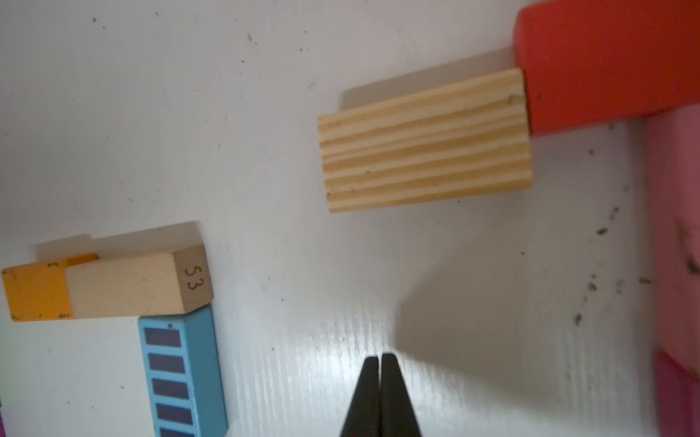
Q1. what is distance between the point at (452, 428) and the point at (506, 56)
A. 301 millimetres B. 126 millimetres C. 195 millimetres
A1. B. 126 millimetres

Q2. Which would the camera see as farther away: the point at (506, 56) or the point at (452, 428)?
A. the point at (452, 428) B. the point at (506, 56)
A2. A. the point at (452, 428)

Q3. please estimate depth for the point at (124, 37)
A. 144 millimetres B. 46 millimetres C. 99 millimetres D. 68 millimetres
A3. A. 144 millimetres

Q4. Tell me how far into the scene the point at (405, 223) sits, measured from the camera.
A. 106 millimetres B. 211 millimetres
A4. A. 106 millimetres

